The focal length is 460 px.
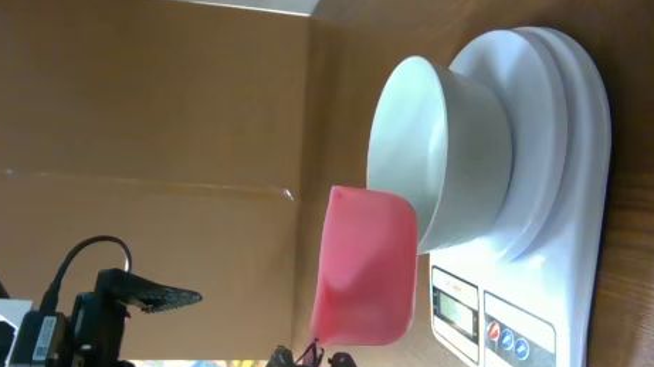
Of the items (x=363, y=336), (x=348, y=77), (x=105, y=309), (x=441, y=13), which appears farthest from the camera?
(x=348, y=77)

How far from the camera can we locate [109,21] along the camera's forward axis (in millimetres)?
1014

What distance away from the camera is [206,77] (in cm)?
105.4

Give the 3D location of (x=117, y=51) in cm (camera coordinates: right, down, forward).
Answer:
(-46.0, -28.9, 101.4)

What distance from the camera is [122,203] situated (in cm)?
101.6

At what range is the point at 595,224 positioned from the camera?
0.734 feet

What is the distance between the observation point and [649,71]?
0.217m

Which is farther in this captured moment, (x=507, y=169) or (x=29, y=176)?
(x=29, y=176)

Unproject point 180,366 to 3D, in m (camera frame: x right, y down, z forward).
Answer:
(-0.869, 1.090, 2.669)

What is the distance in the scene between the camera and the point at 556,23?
0.281m

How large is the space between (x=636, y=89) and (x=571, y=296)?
4.11 inches

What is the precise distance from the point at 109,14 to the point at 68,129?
0.876 ft

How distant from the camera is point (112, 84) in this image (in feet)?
3.318

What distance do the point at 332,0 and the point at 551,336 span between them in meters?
0.778

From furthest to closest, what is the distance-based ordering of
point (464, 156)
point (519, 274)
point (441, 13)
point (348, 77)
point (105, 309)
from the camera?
point (348, 77) → point (441, 13) → point (105, 309) → point (519, 274) → point (464, 156)

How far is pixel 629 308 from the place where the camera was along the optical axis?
216 millimetres

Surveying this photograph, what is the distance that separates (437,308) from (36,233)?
0.946 meters

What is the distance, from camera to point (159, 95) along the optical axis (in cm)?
103.2

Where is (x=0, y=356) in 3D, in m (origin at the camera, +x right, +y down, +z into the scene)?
(-0.271, 0.144, 0.369)

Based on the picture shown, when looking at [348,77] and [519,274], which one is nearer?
[519,274]

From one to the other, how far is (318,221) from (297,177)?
238 mm

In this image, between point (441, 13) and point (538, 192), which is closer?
point (538, 192)

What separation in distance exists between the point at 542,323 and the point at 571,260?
0.040 metres
